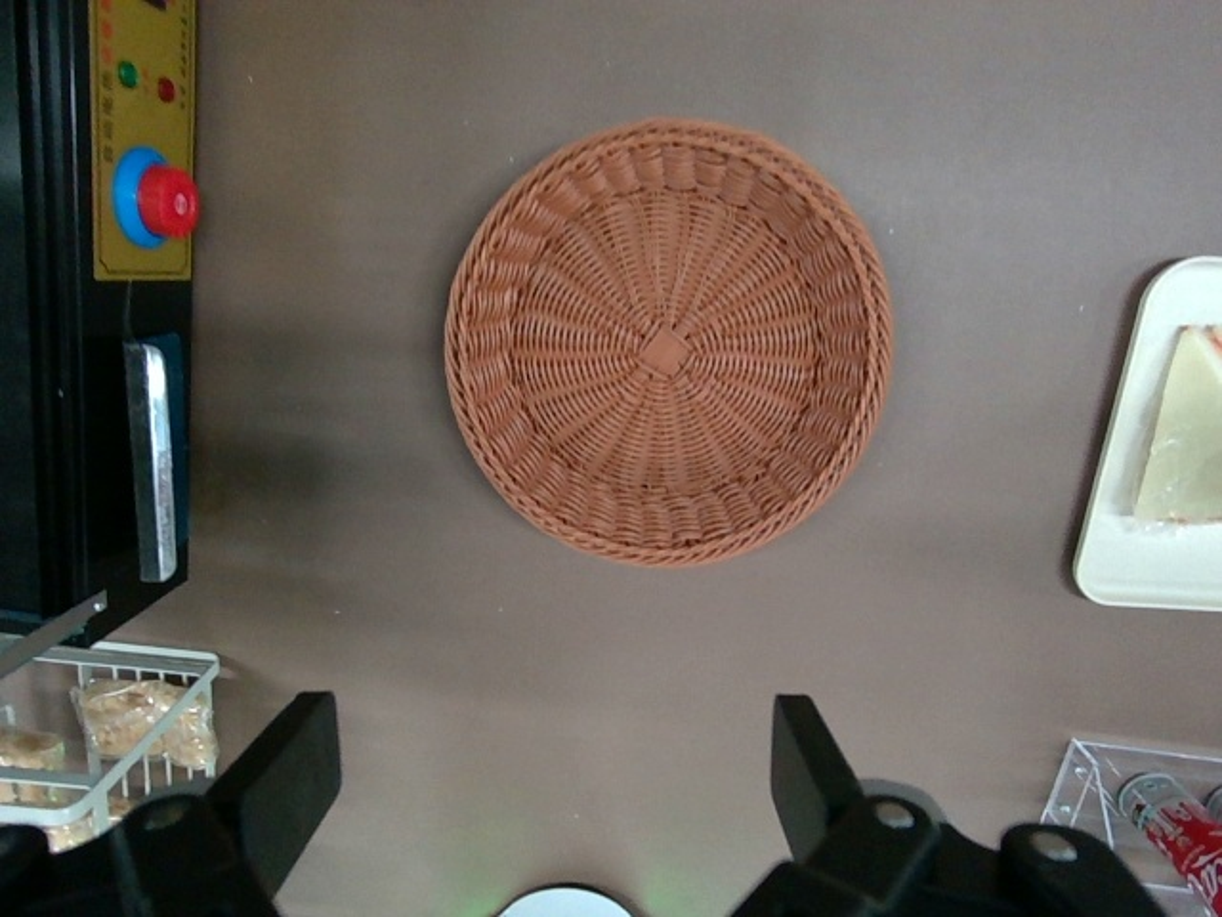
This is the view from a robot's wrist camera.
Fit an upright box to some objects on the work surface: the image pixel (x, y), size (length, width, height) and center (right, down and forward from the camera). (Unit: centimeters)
1. round wicker basket: [667, 342], [28.6, 28.3, 6.0], [3.6, -7.4, 51.6] cm

